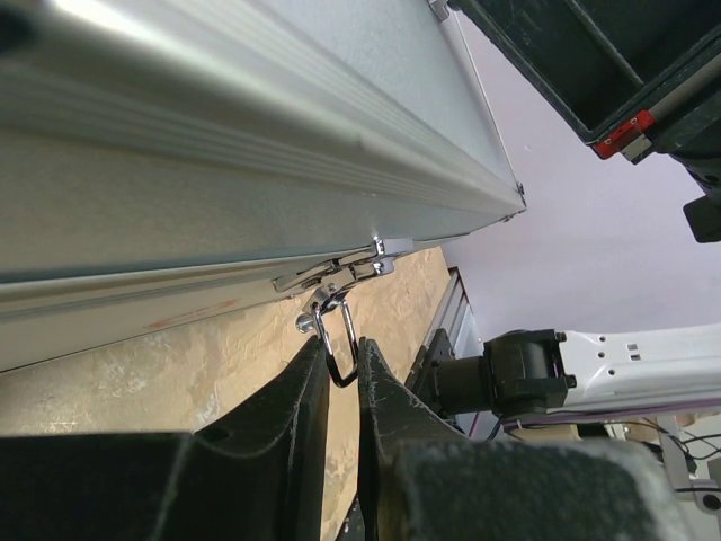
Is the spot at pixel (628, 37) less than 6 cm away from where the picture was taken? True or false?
False.
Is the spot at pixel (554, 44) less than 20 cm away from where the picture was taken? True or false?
True.
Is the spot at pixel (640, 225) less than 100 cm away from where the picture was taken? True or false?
True.
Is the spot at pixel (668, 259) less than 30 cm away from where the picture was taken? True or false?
False.
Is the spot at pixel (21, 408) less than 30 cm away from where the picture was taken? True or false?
True.
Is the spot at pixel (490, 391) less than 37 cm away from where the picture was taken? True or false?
False.
